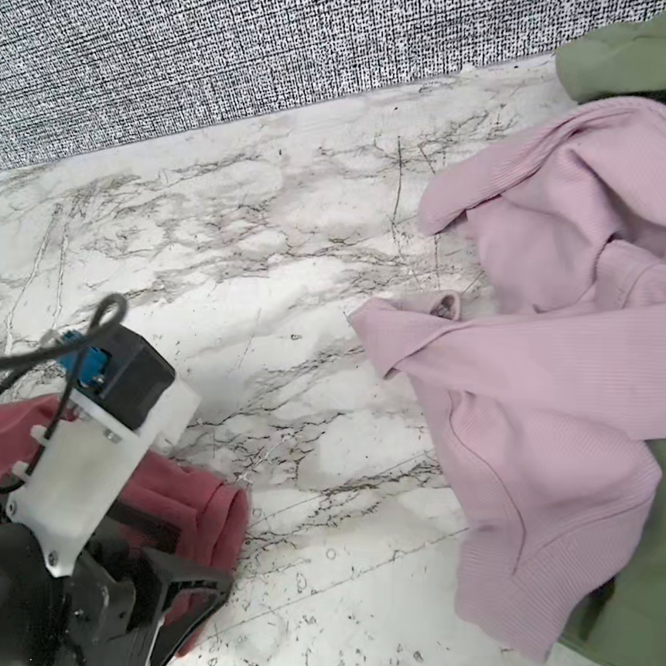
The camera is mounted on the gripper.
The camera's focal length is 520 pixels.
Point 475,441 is 23 millimetres above the table.
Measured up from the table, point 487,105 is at 0 millimetres.
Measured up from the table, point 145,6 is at 107 millimetres.
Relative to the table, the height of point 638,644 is 27 millimetres.
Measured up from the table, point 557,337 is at 79 millimetres.
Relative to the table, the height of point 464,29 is 16 millimetres.
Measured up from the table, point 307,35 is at 45 millimetres.
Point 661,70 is 123 millimetres above the table.
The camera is 281 millimetres above the table.
